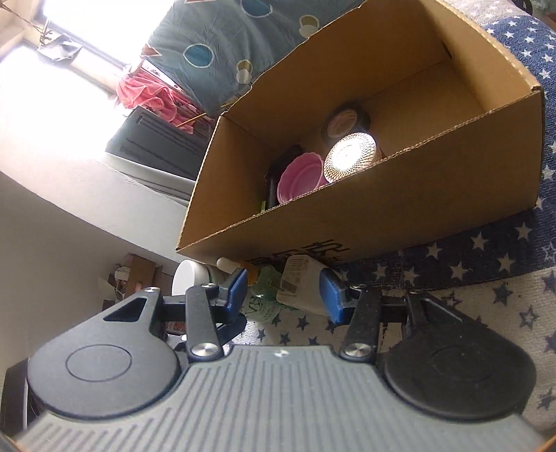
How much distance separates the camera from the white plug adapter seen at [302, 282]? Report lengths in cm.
In this image, the depth of the white plug adapter seen at [302, 282] is roughly 20.1 centimeters.
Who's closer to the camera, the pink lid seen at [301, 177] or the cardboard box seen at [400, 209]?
In this photo, of the pink lid seen at [301, 177] and the cardboard box seen at [400, 209], the one closer to the camera is the cardboard box.
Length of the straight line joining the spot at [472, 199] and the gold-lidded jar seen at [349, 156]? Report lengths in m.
Going straight from the spot at [472, 199] to the gold-lidded jar seen at [349, 156] covers 0.121 meters.
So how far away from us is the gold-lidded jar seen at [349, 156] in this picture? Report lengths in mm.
The z-distance from the camera to the gold-lidded jar seen at [349, 156] is 224 millimeters.
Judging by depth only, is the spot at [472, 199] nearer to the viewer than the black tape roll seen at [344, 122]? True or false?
True.
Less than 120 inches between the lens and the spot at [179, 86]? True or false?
True.
